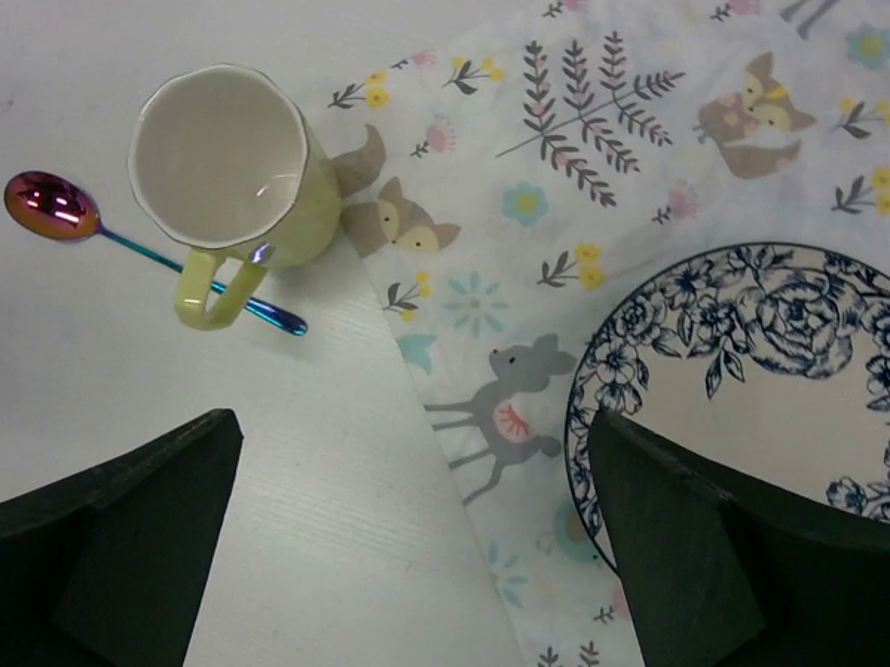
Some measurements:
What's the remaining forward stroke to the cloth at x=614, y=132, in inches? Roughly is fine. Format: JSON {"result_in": 9}
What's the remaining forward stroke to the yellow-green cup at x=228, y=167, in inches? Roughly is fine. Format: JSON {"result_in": 7}
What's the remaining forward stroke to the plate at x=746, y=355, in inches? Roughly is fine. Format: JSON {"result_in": 5}
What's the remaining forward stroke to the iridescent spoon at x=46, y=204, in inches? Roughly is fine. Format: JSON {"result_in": 8}
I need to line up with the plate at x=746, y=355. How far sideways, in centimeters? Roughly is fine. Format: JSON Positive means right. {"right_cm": 19}
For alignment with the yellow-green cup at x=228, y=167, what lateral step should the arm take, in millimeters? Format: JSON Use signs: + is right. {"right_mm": -90}
